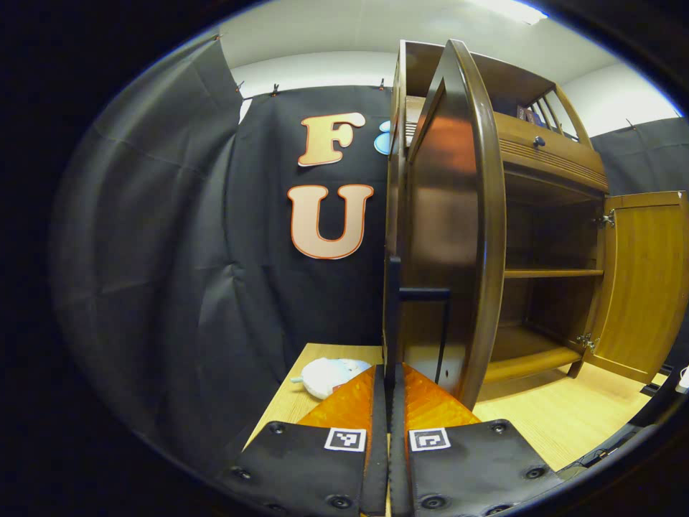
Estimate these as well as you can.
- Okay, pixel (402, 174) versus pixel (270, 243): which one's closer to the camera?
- pixel (402, 174)
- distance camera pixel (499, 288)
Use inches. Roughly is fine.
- about 4 in
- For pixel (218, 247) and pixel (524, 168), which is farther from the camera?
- pixel (218, 247)
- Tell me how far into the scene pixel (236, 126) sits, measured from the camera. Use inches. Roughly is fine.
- about 32 in
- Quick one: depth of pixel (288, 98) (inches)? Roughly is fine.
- about 34 in
